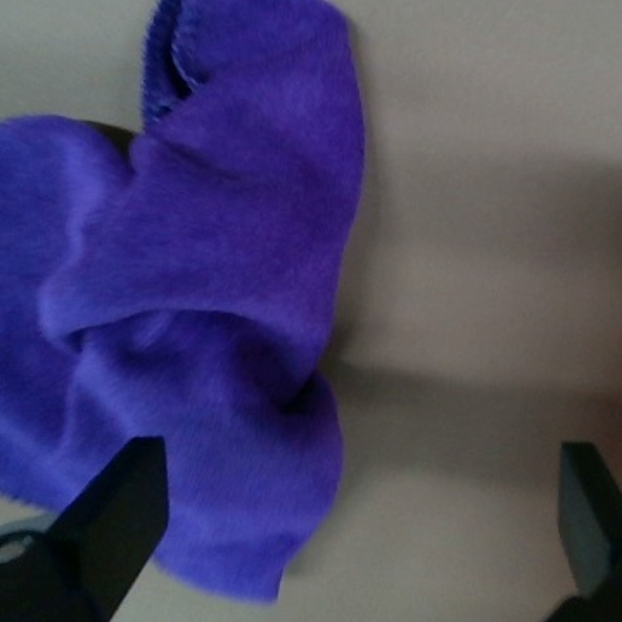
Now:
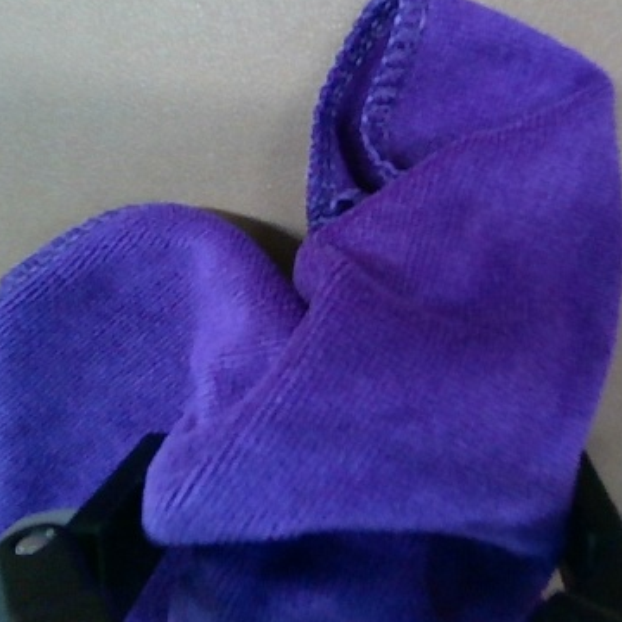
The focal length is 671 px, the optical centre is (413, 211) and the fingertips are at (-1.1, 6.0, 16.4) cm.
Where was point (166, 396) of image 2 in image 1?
[54, 256]
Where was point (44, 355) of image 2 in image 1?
out of view
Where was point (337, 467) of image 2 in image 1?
[159, 268]
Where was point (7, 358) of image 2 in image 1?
out of view
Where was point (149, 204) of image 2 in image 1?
[31, 111]
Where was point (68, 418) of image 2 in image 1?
out of view
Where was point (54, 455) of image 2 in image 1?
out of view
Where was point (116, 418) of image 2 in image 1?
[18, 272]
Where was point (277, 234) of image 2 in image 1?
[125, 131]
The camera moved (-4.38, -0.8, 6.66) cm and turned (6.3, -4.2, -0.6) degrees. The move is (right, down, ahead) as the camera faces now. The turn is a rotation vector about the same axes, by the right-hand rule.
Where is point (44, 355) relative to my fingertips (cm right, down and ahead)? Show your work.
Same point in image 1: out of view, so can't triangulate
Depth ≈ 14.6 cm
Right of the camera = (x - centre x) * depth / focal length = (44 - 413) * 14.6 / 671 = -8.0 cm
Down from the camera = (y - centre y) * depth / focal length = (355 - 211) * 14.6 / 671 = 3.1 cm
From the fingertips = (right, down, depth) - fingertips = (-8.0, 3.1, 14.6) - (-1.1, 6.0, 16.4) = (-6.9, -2.9, -1.8) cm
Between the fingers? no
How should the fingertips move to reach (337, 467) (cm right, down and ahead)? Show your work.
Same point in image 1: (159, 268)
Lens distortion: small
With the camera's turn undone = (159, 268) rotated by (-6.3, 4.2, 0.6) degrees = (210, 339)
Shift in y = 339 - 467 = -128 px
Pixels from centre = 339 - 211 = 128 px
Depth = (focal length * move down - pixels from centre * move ahead) / shift = (671 * (-0.8) - 128 * 6.66) / (-128) = (-536.8 - 852.48) / (-128) = -1389.28 / (-128) = 10.9 cm
Right of the camera = (x - centre x) * depth / focal length = (337 - 413) * 10.9 / 671 = -1.2 cm
Down from the camera = (y - centre y) * depth / focal length = (467 - 211) * 10.9 / 671 = 4.2 cm
From the fingertips = (right, down, depth) - fingertips = (-1.2, 4.2, 10.9) - (-1.1, 6.0, 16.4) = (-0.1, -1.8, -5.5) cm
Between the fingers? no
